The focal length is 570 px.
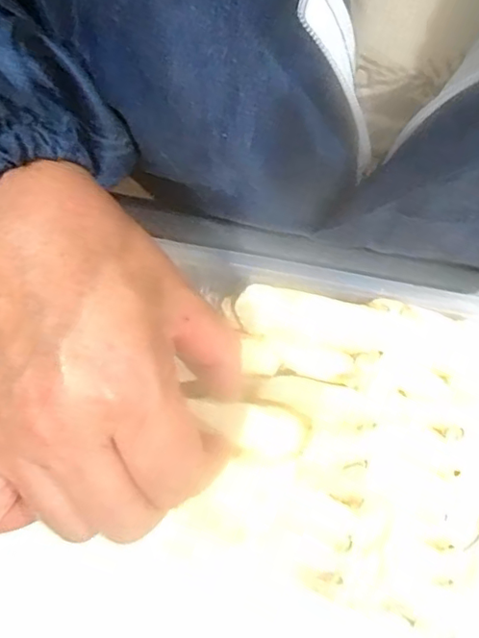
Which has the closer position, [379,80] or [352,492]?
[379,80]

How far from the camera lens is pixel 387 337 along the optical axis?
25.8 centimetres

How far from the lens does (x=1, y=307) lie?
0.663 ft

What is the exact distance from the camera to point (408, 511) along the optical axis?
247 mm

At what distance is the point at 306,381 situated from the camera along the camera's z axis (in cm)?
27.3

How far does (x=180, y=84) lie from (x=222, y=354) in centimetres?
11.1

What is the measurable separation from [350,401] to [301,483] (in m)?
0.040

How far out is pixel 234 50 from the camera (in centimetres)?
18.5

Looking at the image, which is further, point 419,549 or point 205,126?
point 419,549

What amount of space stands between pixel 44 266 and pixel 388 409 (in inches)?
5.97

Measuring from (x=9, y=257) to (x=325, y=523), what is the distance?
0.529ft

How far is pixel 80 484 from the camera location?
0.676ft

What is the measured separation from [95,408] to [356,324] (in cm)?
12.4

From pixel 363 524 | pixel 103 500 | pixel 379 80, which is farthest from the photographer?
pixel 363 524

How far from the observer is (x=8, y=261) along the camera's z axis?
0.199 meters

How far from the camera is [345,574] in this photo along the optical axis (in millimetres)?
241

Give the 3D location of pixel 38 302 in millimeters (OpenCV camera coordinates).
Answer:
(-64, -7, 197)

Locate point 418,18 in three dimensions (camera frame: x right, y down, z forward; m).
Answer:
(0.056, -0.095, 0.161)

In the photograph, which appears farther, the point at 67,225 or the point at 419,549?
the point at 419,549

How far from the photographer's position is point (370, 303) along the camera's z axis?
0.271 m

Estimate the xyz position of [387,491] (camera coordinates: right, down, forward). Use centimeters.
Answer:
(6.3, 7.1, 24.7)

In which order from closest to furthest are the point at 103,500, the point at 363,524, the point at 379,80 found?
1. the point at 379,80
2. the point at 103,500
3. the point at 363,524

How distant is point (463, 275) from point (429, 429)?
9.3 centimetres
